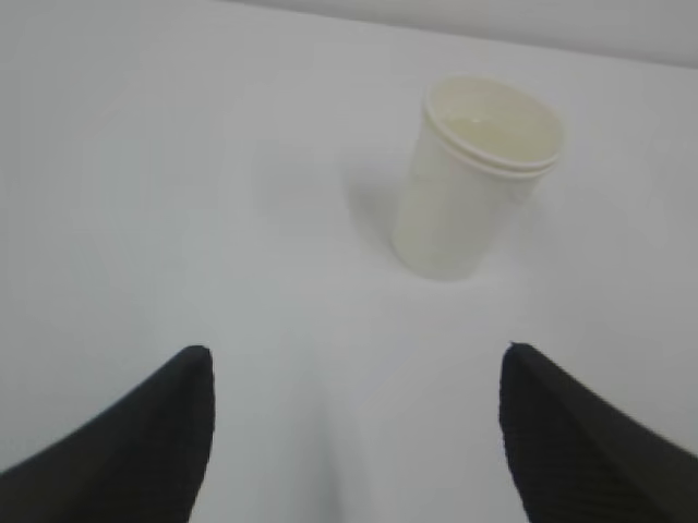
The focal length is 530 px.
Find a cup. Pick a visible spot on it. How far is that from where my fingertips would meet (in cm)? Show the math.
Where the fingertips would meet: at (359, 384), depth ≈ 12.0 cm
Cup: at (491, 141), depth ≈ 26.6 cm
Forward = object depth − fingertip depth = 26.6 − 12.0 = 14.6 cm
Right of the fingertips ≈ 6.8 cm
Down from the fingertips ≈ -8.3 cm
Distance = √(forward² + right² + down²) = √(14.6² + 6.8² + (-8.3)²) = 18.1 cm
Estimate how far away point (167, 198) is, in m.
0.278
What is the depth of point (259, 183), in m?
0.302
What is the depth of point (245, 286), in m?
0.249
